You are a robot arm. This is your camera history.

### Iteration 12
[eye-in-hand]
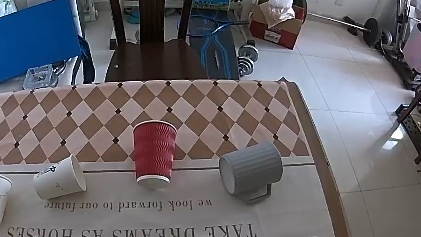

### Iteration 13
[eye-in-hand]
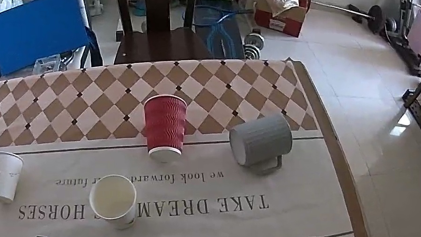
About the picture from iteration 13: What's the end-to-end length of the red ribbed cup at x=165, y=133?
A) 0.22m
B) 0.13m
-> B
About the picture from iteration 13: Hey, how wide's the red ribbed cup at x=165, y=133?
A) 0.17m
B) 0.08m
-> B
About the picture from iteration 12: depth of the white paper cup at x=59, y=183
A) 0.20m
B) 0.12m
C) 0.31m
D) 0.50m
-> D
